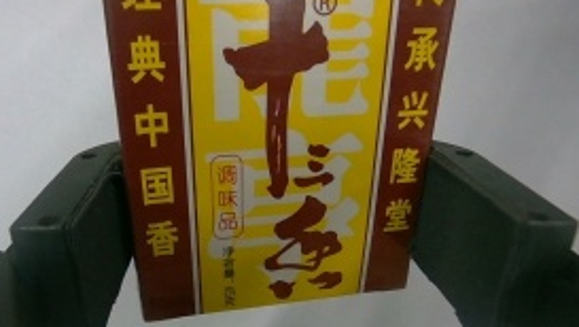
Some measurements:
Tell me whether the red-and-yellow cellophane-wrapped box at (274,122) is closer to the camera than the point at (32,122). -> yes
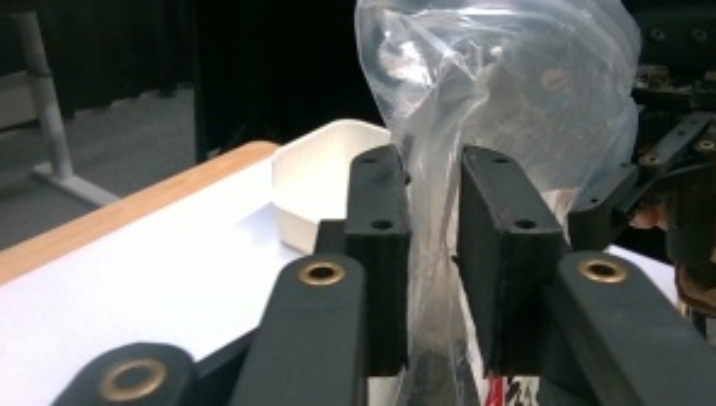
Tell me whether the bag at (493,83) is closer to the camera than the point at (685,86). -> yes
